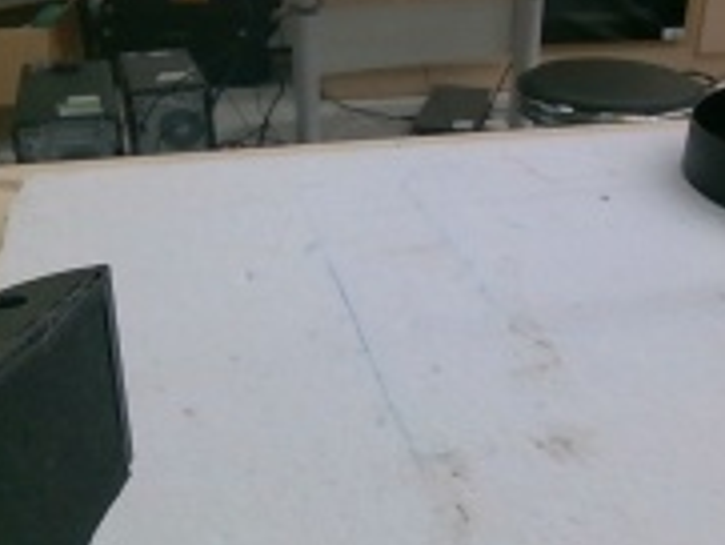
How far back from the lens is point [634, 30]?
(A) 2912 mm (B) 6014 mm
-> (A)
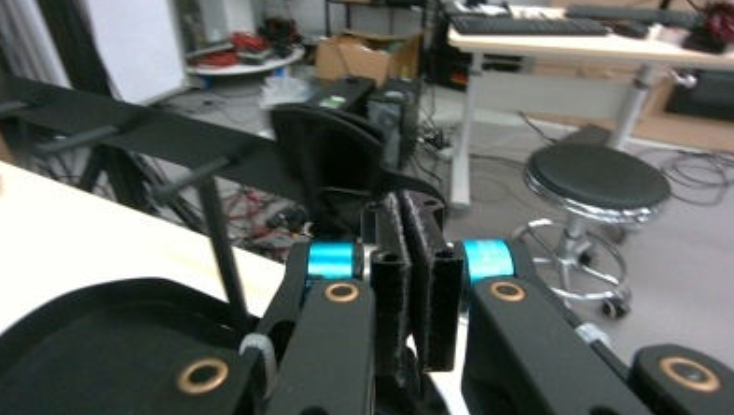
How far back from the lens is point [559, 113]?
(A) 3361 mm (B) 6932 mm (C) 14295 mm (D) 1630 mm
-> (D)
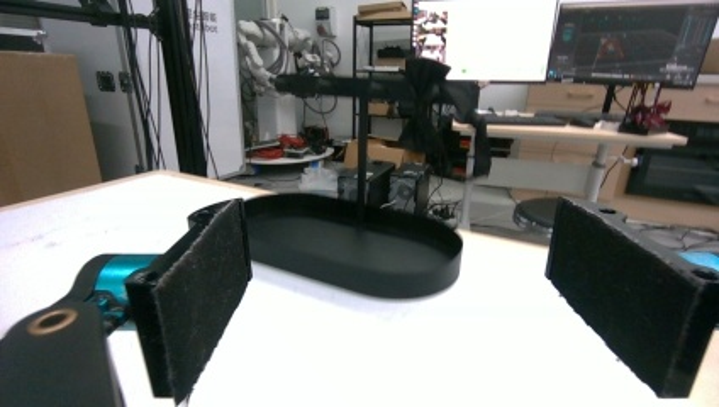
How far back from the lens is point [465, 22]?
(A) 786 mm (B) 1614 mm
-> (B)
